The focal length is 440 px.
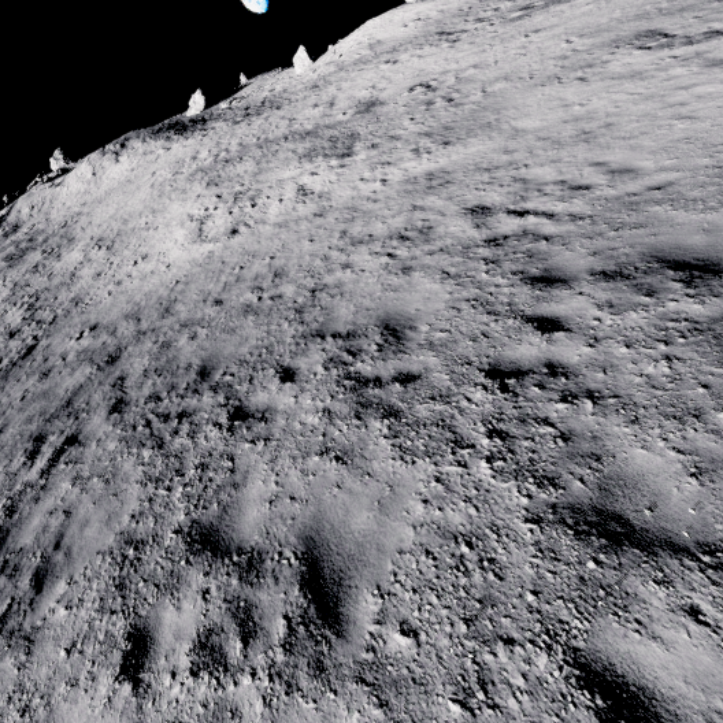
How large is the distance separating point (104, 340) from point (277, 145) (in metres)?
18.1

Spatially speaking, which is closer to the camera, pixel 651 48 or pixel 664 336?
pixel 664 336

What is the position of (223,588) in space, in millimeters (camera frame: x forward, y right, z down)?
(4534, -1377, 2246)

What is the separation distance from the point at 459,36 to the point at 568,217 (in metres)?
27.3

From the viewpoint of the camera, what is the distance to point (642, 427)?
160 inches

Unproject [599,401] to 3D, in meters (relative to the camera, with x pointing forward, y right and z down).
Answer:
(4.47, 2.40, 0.39)

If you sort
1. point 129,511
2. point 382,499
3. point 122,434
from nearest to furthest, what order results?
point 382,499 → point 129,511 → point 122,434

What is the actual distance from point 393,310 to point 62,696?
6.35 metres

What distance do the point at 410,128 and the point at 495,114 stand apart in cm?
414

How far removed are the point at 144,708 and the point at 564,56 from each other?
20.8 m

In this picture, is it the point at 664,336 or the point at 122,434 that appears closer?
the point at 664,336

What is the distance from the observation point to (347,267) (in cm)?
1044

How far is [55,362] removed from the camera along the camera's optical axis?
44.6ft

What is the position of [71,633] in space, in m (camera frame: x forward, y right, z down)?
(4.87, -3.09, 2.88)

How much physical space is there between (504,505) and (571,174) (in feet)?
26.8

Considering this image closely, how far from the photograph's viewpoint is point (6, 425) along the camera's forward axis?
35.2ft

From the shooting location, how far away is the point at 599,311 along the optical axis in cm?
557

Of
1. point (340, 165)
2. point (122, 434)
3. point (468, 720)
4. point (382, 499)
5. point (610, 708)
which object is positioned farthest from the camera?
point (340, 165)

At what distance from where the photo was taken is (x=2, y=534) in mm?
6931

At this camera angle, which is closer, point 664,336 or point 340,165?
point 664,336

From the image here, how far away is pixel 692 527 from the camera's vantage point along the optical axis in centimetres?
328

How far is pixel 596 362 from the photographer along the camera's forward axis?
4911 millimetres

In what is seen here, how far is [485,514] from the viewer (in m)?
4.03
